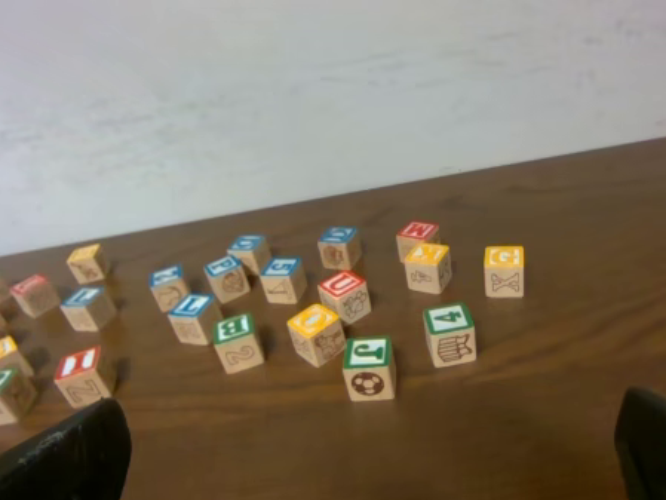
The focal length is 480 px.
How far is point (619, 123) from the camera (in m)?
0.600
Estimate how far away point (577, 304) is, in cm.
36.5
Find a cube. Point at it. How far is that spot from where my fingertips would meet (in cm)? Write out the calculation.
Where the fingertips would meet: at (362, 441), depth ≈ 9.5 cm
Cube: at (448, 319), depth ≈ 33.1 cm
Forward = object depth - fingertip depth = 33.1 - 9.5 = 23.6 cm
Right of the fingertips ≈ 5.9 cm
Down from the fingertips ≈ 0.3 cm
Total distance = √(forward² + right² + down²) = √(23.6² + 5.9² + 0.3²) = 24.3 cm
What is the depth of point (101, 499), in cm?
8.3
